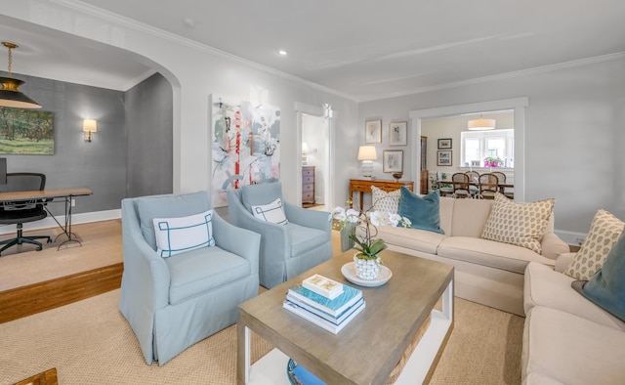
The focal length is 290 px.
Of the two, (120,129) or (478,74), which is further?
(120,129)

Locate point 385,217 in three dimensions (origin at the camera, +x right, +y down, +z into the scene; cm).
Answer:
(42, 15, 169)

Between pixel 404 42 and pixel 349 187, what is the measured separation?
10.2 feet

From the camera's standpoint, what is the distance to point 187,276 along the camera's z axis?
5.89 ft

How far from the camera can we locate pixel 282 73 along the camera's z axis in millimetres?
4309

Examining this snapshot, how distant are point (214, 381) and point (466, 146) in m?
8.53

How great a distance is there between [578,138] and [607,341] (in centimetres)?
387

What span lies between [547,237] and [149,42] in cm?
414

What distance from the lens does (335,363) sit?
106cm

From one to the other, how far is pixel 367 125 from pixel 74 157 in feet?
17.3

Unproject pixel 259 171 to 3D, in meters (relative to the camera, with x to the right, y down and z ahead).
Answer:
(-0.73, -0.29, 4.00)

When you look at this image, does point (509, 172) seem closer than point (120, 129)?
No

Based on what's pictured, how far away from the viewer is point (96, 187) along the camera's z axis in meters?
5.07

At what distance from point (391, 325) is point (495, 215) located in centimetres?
196

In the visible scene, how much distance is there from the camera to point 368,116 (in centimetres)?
590

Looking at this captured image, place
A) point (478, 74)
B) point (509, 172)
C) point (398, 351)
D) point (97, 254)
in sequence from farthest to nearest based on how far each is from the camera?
point (509, 172) → point (478, 74) → point (97, 254) → point (398, 351)

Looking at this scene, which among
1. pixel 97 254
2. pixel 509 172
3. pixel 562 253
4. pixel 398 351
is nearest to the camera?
pixel 398 351

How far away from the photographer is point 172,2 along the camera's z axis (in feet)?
8.18

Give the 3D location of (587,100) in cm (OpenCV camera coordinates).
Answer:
(365, -123, 385)

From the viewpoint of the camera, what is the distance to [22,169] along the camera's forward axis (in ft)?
14.5

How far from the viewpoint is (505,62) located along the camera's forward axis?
386 cm

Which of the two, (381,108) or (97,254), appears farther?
(381,108)

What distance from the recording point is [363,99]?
19.3ft
